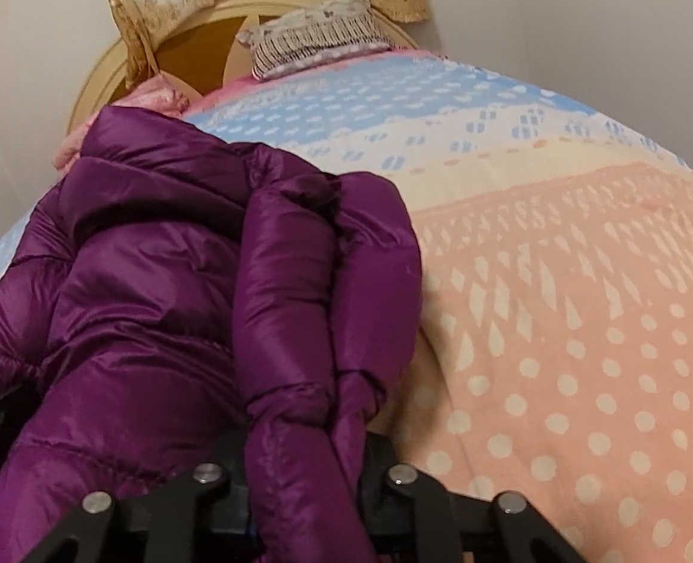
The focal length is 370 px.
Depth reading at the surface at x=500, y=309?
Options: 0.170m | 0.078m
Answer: 0.170m
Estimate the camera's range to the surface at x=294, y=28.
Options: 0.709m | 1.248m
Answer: 1.248m
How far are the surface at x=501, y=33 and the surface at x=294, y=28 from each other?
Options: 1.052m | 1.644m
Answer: 1.052m
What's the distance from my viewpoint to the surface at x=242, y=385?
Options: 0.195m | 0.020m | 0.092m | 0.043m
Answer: 0.092m
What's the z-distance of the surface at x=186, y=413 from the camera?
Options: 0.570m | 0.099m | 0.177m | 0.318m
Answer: 0.099m
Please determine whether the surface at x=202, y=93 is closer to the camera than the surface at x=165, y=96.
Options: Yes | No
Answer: No
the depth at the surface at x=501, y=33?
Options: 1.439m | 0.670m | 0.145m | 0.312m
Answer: 1.439m
